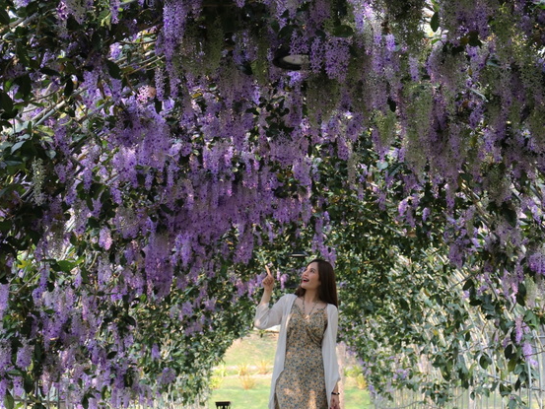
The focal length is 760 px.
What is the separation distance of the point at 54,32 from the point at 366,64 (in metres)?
1.40

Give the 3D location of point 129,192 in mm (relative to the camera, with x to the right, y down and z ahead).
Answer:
(-1112, -92, 5948)

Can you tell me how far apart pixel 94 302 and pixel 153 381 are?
4.30m

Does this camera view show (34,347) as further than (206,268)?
No

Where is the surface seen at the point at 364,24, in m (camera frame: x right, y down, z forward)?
(0.43, -0.84, 3.51)

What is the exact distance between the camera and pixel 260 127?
5468mm

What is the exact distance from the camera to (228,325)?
46.8 feet

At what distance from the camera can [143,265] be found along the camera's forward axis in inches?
271

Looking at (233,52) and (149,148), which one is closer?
(233,52)

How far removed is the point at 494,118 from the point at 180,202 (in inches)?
129

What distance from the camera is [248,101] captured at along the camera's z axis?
487 centimetres

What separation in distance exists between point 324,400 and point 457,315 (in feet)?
14.0

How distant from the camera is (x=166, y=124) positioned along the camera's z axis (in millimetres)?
4969

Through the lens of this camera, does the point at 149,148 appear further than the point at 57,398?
No

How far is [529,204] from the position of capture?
4.92 meters

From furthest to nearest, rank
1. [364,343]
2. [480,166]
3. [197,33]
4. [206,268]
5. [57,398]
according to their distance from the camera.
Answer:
[364,343], [206,268], [57,398], [480,166], [197,33]

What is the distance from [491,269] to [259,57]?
10.8ft

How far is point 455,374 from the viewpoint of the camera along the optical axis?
10.1 metres

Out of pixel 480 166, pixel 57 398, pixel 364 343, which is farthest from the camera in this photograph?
pixel 364 343

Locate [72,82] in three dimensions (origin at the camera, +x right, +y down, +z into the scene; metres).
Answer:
(-0.94, -0.57, 3.58)

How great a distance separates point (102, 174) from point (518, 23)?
12.6 feet

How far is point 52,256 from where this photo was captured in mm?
5095

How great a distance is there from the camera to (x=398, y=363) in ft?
46.9
